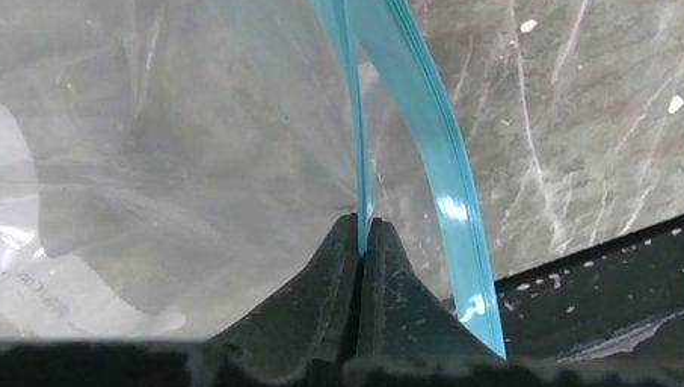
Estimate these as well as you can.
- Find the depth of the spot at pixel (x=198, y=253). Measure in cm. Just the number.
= 28.8
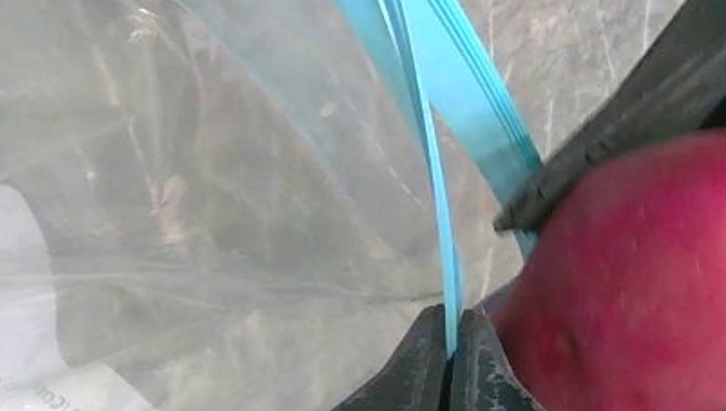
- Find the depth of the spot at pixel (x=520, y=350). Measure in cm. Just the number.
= 14.0
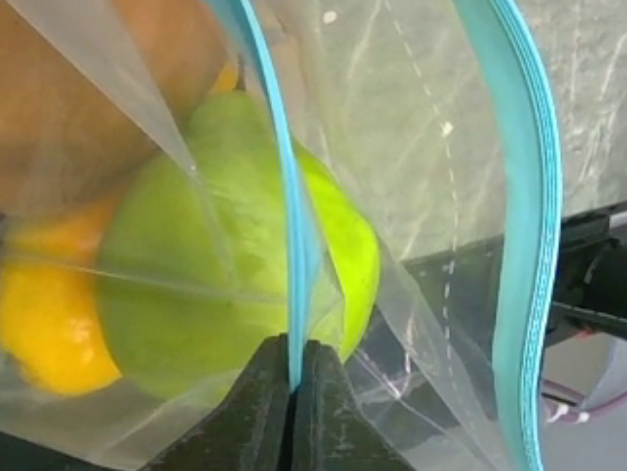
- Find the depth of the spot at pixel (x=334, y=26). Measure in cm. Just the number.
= 40.0
